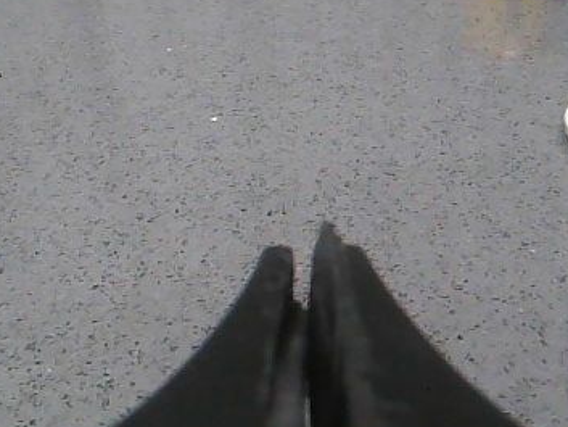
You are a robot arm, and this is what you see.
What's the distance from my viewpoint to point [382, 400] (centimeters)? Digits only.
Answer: 8
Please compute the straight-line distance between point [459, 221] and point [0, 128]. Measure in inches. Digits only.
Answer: 11
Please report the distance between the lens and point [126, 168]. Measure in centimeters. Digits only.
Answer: 43
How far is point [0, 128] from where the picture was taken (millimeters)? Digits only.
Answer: 475
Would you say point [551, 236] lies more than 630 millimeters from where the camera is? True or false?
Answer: False.
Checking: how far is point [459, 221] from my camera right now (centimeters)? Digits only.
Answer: 38
